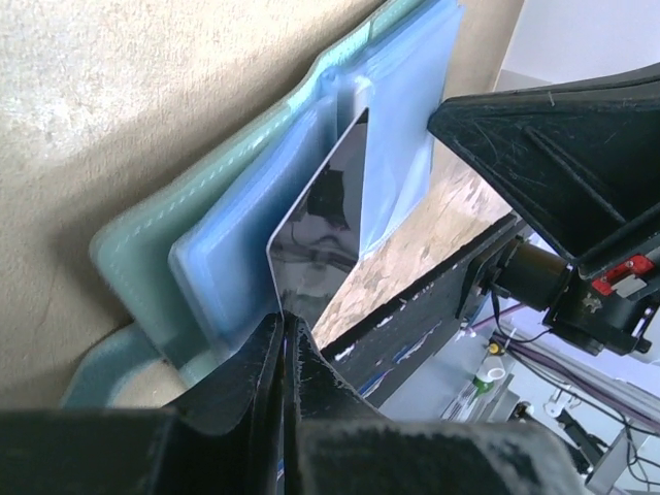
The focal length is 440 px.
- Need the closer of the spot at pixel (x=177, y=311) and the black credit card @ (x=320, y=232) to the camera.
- Of the spot at pixel (x=177, y=311) and the black credit card @ (x=320, y=232), the camera is closer to the spot at pixel (x=177, y=311).
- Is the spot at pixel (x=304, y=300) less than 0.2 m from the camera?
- yes
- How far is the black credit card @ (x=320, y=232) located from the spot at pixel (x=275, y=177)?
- The vector from the black credit card @ (x=320, y=232) to the spot at pixel (x=275, y=177) has a length of 32 mm.
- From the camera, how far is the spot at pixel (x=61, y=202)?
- Along the camera's viewing axis, the spot at pixel (x=61, y=202) is 90 mm out.
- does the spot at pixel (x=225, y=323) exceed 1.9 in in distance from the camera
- yes
